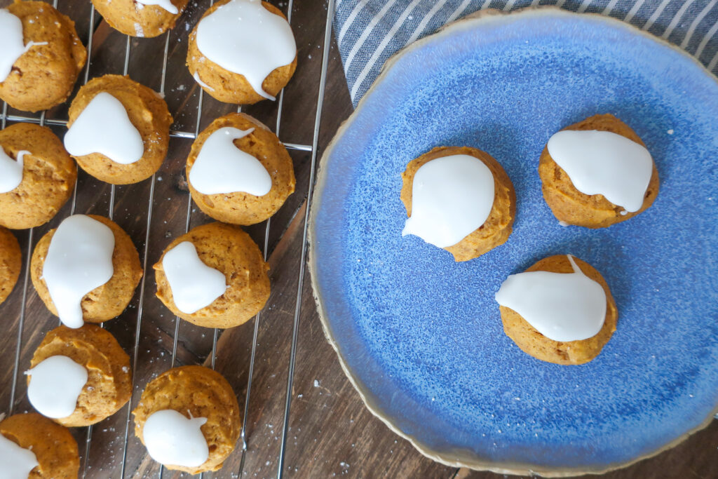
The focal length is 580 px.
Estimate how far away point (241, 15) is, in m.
0.271
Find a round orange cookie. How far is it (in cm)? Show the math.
Pixel: (585, 203)
Endpoints: (564, 221), (626, 125)
Size in the image = √((626 - 564)² + (221 - 125)²) = 114 px
Actual size ≈ 5.2 cm
Distance from the camera = focal length · actual size / size in the image = 580 · 5.2 / 114 = 26.5 cm
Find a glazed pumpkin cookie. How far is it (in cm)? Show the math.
Pixel: (558, 310)
Endpoints: (496, 293), (615, 327)
Size in the image = √((615 - 496)² + (327 - 293)²) = 124 px
Actual size ≈ 5.6 cm
Distance from the camera = focal length · actual size / size in the image = 580 · 5.6 / 124 = 26.2 cm
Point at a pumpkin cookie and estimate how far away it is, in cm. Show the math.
Pixel: (597, 173)
Endpoints: (538, 169), (658, 177)
Size in the image = √((658 - 538)² + (177 - 169)²) = 120 px
Actual size ≈ 5.3 cm
Distance from the camera = focal length · actual size / size in the image = 580 · 5.3 / 120 = 25.6 cm
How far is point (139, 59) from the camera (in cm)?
30.3
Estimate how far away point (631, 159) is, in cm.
25.6
